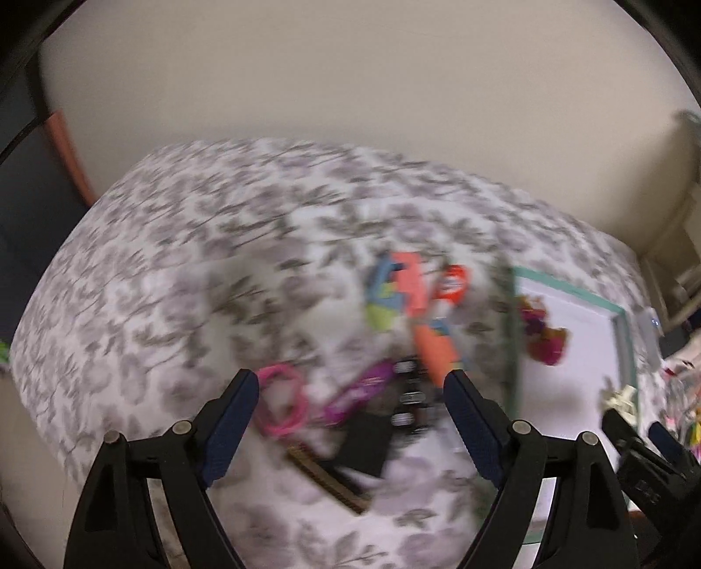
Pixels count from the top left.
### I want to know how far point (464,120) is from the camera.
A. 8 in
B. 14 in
B.

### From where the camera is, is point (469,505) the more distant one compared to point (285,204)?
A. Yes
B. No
B.

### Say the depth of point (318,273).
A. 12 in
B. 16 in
A.

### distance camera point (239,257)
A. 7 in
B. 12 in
B.

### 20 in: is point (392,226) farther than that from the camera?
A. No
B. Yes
A.

